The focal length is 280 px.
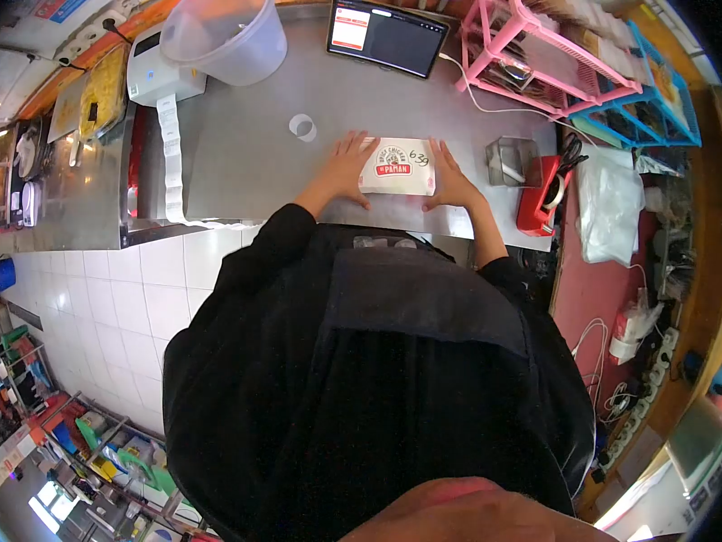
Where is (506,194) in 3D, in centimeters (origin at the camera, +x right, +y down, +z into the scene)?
(35.7, -18.8, 59.7)

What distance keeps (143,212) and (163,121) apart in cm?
26.9

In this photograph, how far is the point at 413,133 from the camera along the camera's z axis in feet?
1.854

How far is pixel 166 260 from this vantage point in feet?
4.527

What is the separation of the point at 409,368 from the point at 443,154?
16.56 inches

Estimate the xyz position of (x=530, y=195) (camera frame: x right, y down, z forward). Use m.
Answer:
(0.412, -0.184, 0.563)

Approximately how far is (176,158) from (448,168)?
24.97 inches

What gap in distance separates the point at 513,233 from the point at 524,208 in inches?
2.72

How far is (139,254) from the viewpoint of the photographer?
4.428 feet

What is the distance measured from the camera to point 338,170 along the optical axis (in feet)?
1.600

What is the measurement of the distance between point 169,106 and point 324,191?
46.7 cm

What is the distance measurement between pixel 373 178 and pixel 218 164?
37.7 centimetres

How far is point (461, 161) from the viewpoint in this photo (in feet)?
1.899

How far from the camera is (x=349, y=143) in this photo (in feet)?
1.667

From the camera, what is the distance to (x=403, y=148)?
0.520 metres

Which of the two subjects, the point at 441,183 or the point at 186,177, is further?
the point at 186,177

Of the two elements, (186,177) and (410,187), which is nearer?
(410,187)

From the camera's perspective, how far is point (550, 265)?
78.6 centimetres

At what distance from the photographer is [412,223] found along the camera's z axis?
631mm

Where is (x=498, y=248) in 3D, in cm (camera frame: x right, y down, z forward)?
(23.5, -3.9, 43.5)
